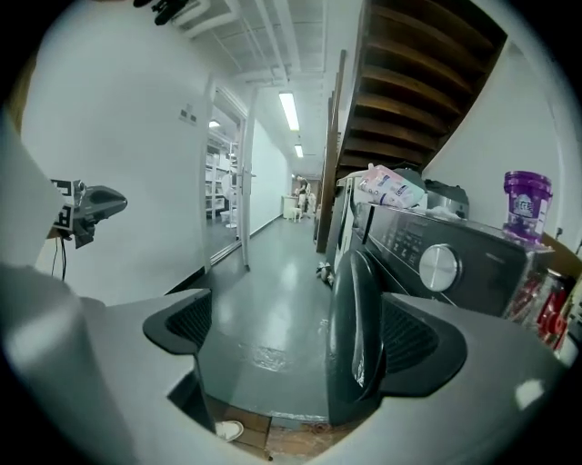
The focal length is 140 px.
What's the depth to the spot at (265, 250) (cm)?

201.1 centimetres

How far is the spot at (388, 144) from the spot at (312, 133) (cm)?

237.4 centimetres

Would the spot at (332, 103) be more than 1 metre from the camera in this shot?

yes

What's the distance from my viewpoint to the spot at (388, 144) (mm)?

1303 millimetres

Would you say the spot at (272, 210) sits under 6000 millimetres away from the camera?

yes

